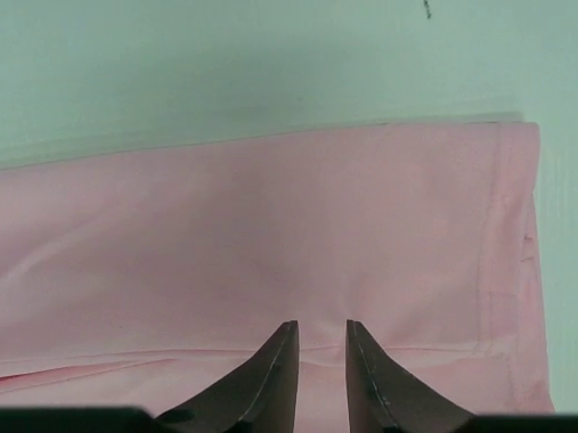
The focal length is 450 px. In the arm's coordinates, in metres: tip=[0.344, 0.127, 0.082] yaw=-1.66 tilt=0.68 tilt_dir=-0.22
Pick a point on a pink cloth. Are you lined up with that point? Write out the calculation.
Pink cloth: pixel (123, 278)
Where the gripper would land if it went straight down: (305, 281)
Offset right in the picture ≈ -0.088 m
Offset up in the picture ≈ 0.005 m
Picture right, in the arm's axes = (cos(yaw), sin(yaw)) = (cos(-1.66), sin(-1.66)) = (-0.089, -0.996)
Picture up, in the arm's axes = (-sin(yaw), cos(yaw)) = (0.996, -0.089)
Move = offset right · picture right + offset up · picture up = -0.088 · (-0.089, -0.996) + 0.005 · (0.996, -0.089) = (0.013, 0.087) m
New position = tip + move = (0.344, 0.127) + (0.013, 0.087) = (0.357, 0.214) m
Distance to move = √(0.013² + 0.087²) = 0.088 m
Lined up (within 0.02 m)? 0.088 ≥ 0.02, so no
